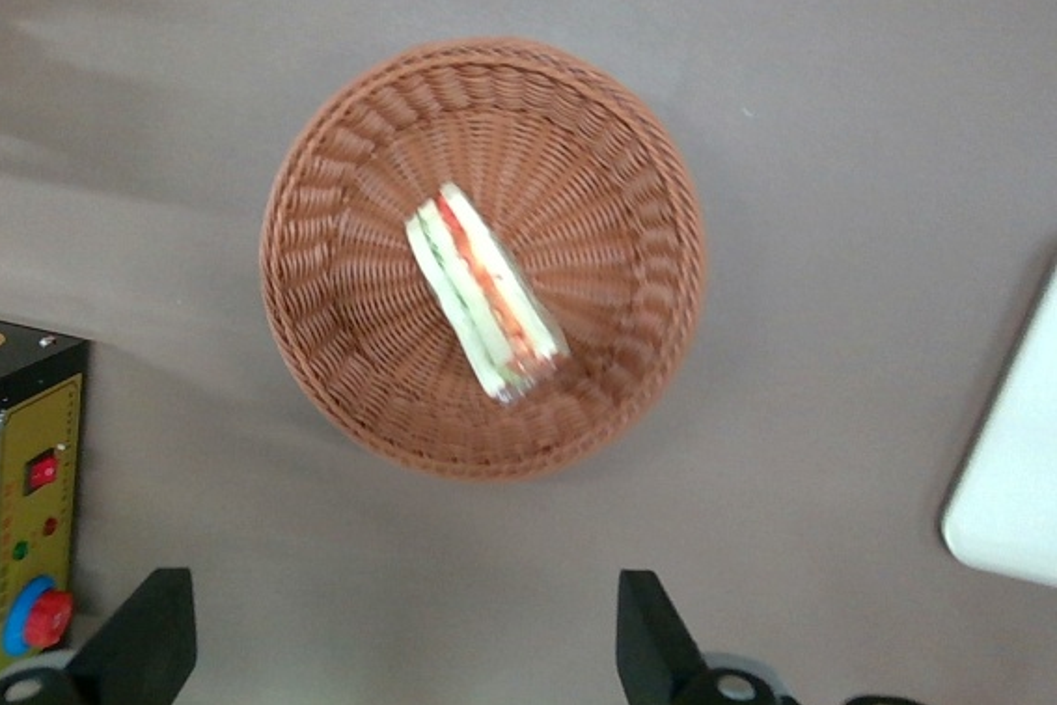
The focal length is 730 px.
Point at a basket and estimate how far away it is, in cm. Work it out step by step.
Pixel: (569, 170)
Edge pixels: (261, 260), (701, 260)
Apparent size = 701 - 261 = 440 px
True size ≈ 29.1 cm
Distance = focal length * true size / apparent size = 730 * 29.1 / 440 = 48.3 cm
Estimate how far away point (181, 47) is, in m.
0.503
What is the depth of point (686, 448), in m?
0.560
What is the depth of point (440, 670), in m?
0.618
